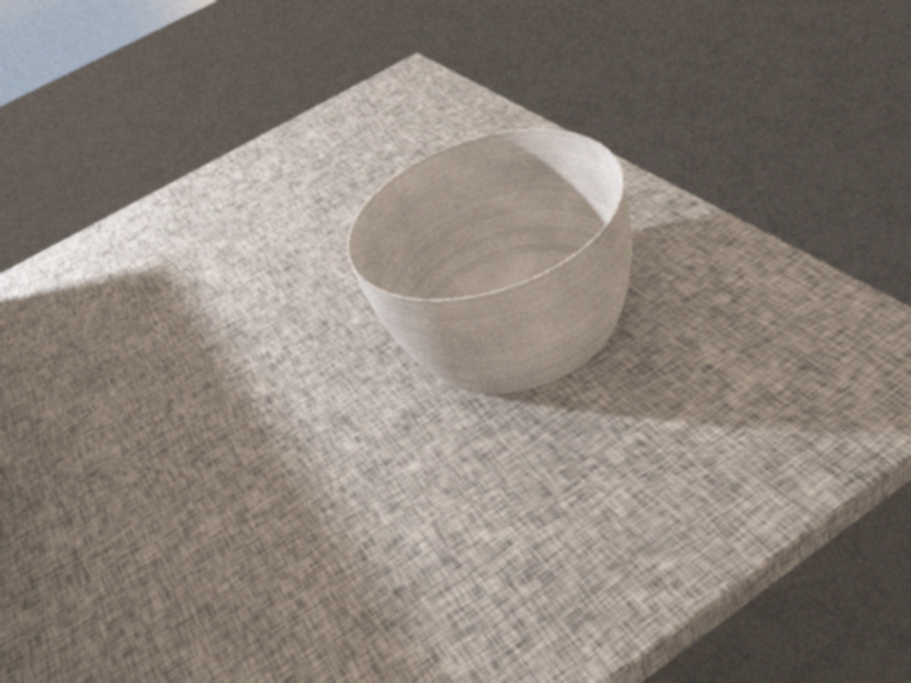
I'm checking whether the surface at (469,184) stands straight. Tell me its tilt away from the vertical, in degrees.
6 degrees.

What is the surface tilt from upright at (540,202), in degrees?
13 degrees.

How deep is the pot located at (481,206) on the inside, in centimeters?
13.1 cm.

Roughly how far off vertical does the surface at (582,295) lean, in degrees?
5 degrees.

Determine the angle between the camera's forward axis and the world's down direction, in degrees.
51 degrees.

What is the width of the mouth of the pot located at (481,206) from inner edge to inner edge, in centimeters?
25.1 cm.

